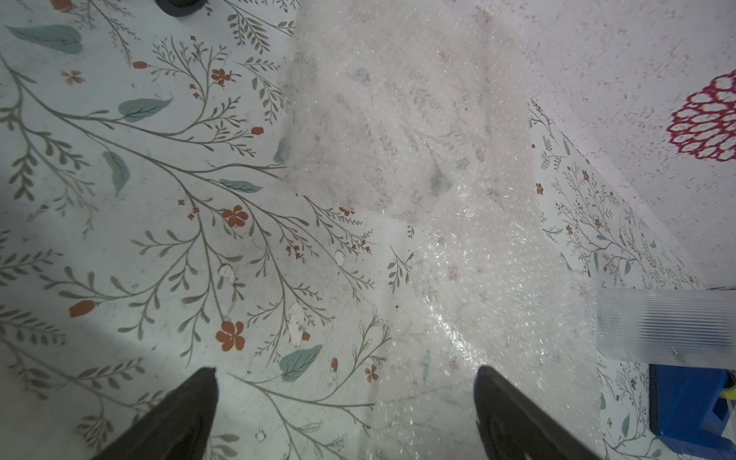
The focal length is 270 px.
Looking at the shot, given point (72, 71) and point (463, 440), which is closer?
point (72, 71)

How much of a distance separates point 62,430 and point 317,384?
13.0cm

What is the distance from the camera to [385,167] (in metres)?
0.25

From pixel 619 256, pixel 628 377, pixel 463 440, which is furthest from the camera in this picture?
pixel 619 256

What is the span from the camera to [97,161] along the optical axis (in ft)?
0.49

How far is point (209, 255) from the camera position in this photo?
0.552 feet

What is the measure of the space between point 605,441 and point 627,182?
386 mm

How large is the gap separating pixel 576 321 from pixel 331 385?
1.011ft

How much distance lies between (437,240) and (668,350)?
290 millimetres

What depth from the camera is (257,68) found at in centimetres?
21.0

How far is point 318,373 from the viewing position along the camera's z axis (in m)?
0.18

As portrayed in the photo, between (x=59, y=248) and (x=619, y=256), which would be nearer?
(x=59, y=248)

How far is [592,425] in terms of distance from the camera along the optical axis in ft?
0.99

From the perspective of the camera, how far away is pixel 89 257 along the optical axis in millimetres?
141

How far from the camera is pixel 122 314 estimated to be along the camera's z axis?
0.14m

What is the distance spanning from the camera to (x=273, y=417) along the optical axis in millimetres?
165

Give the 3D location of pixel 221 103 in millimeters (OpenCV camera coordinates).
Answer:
(-109, -88, 192)

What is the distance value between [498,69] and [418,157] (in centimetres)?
20.2

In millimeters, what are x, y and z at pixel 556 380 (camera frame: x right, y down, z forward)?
(198, 148, 291)

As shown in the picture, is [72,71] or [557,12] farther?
[557,12]

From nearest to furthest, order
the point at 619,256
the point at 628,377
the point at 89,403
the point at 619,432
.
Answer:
the point at 89,403, the point at 619,432, the point at 628,377, the point at 619,256

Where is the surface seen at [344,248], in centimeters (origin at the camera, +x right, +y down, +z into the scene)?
(-2.0, 1.4, 21.3)

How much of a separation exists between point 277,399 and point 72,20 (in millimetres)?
263
